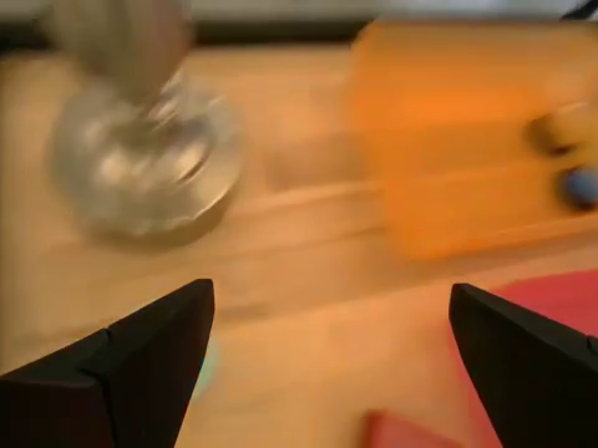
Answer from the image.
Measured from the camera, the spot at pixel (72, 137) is 24.3 centimetres away.
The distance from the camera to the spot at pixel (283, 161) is 32.0 centimetres.
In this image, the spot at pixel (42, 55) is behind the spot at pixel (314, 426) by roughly 5.1 centimetres.
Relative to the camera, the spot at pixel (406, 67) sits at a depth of 35.9 centimetres.
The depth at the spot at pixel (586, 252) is 35.8 centimetres.
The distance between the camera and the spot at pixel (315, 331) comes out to 27.4 centimetres.
